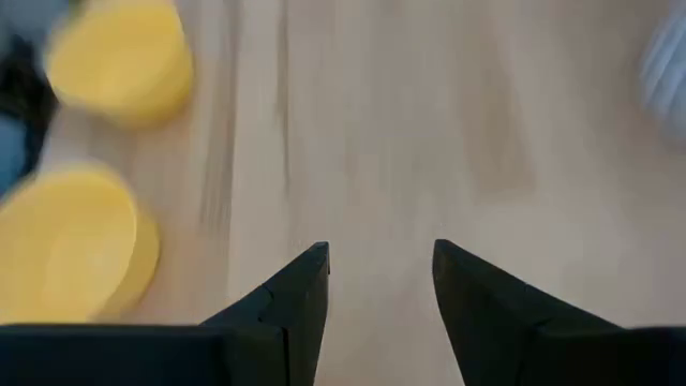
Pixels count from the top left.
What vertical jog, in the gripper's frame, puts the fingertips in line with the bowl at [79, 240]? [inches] Go 3.0 in down.
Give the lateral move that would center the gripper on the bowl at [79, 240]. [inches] 8.8 in to the left, roughly.
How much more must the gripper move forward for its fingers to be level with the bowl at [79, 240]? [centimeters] Approx. 15.1 cm.
